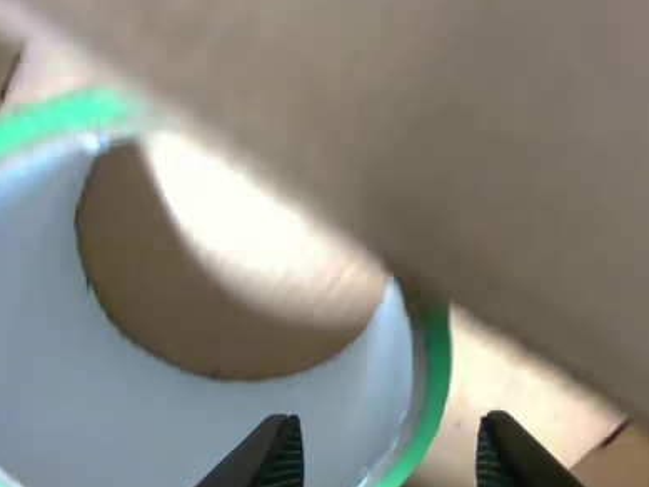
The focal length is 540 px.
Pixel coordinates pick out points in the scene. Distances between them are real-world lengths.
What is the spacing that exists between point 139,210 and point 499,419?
9.6cm

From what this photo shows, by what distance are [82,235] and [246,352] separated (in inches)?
1.97

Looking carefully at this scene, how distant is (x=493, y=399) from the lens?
0.152 m

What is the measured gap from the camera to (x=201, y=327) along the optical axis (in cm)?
14.8

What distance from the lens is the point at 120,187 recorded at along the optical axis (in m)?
0.134

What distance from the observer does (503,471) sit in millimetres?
71

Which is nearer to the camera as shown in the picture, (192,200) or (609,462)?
(192,200)

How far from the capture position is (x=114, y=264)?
5.60 inches

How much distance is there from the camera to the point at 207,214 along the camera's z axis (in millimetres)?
136

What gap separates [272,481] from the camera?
2.98 inches

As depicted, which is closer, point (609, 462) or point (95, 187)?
point (95, 187)

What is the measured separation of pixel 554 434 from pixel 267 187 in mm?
112

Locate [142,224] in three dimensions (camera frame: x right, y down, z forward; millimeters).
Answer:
(-43, -5, 138)

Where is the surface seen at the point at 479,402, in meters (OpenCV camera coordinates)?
(0.045, 0.046, 0.153)

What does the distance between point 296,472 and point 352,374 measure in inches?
1.92

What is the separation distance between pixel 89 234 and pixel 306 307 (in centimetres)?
5.6

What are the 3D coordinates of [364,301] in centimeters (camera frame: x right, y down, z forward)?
(1.1, 1.5, 14.2)

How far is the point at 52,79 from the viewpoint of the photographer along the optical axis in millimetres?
124

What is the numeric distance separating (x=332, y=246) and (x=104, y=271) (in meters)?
0.058

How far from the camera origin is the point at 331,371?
14.7 centimetres
